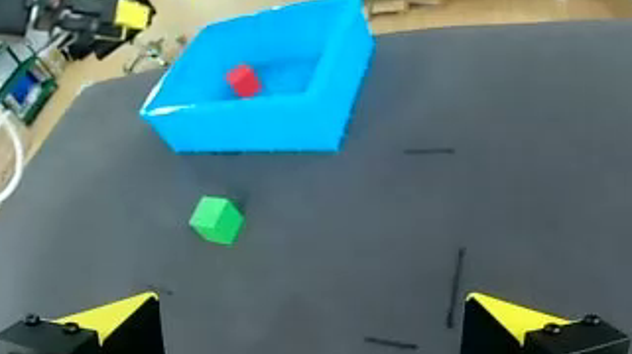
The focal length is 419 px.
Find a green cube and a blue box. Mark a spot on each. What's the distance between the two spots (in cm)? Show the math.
Green cube: pixel (217, 215), depth: about 35.0 cm
Blue box: pixel (235, 130), depth: about 40.1 cm
Offset across the image: about 7.6 cm
Depth offset = 40.1 - 35.0 = 5.1 cm
Distance = sqrt(offset across the image^2 + depth offset^2) = sqrt(7.6^2 + 5.1^2) = 9.2 cm
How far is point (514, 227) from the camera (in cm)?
27.0
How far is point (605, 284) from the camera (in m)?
0.215
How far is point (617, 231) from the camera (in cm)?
23.2
